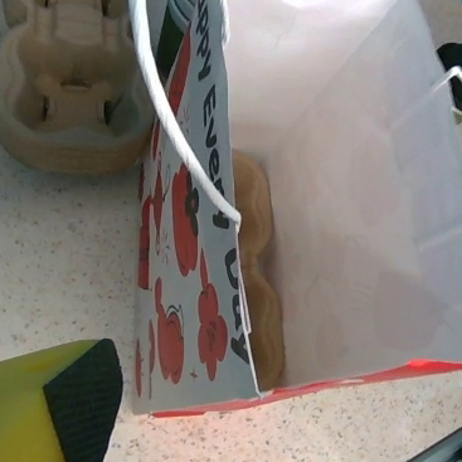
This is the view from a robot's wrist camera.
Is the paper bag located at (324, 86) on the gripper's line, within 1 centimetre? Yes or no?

No

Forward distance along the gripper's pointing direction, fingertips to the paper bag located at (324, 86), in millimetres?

277 millimetres

